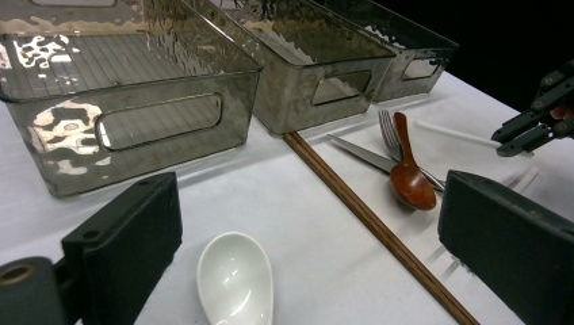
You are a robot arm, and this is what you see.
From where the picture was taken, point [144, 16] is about 38 centimeters away.
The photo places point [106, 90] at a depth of 16 centimeters.
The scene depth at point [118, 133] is 21 centimeters.
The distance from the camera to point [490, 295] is 21 centimeters.
